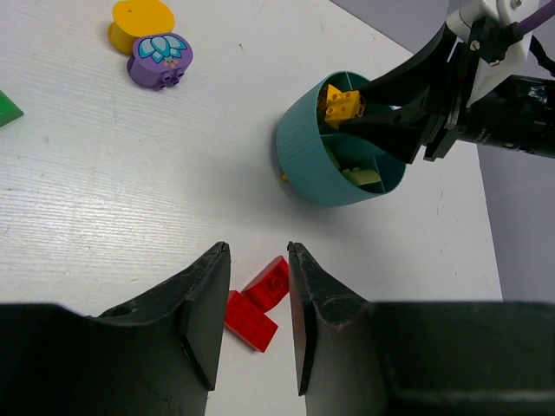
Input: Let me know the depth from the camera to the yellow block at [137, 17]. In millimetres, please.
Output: 333 mm.
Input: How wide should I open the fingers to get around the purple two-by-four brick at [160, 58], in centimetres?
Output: 6.1 cm.
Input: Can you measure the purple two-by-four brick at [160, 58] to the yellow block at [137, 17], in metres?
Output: 0.045 m.
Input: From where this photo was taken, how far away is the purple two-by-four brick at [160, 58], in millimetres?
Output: 336 mm.
